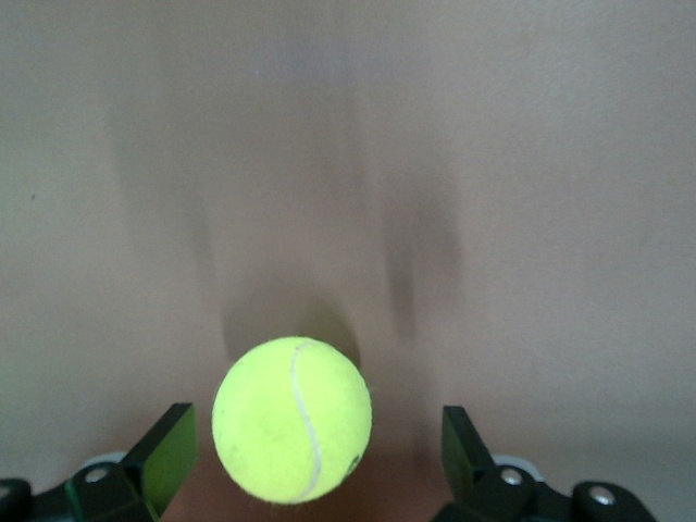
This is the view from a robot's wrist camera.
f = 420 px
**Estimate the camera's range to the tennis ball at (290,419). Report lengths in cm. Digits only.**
13.6

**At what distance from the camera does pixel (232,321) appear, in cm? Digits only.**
20.1

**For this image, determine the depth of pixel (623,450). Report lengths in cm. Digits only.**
17.5

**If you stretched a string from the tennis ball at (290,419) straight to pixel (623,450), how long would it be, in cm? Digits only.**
14.2

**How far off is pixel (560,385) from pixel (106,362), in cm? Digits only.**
22.1

